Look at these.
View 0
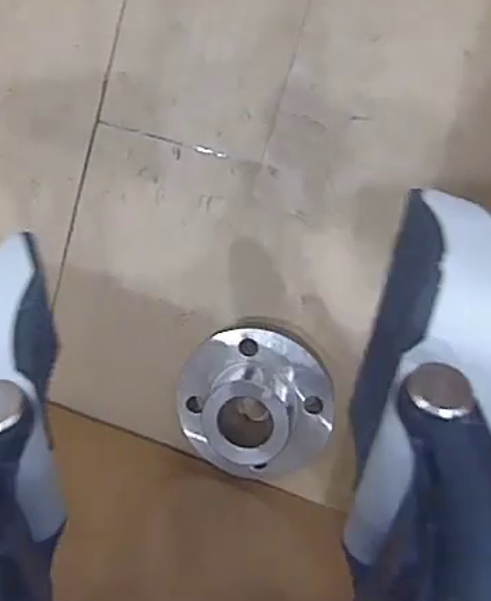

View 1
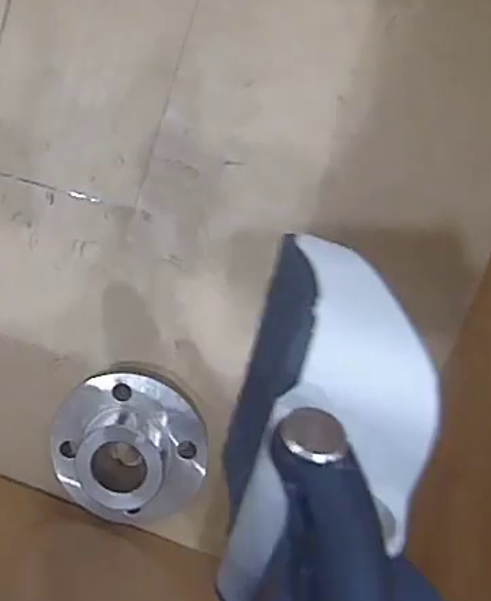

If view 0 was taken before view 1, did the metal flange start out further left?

no

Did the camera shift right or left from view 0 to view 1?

right

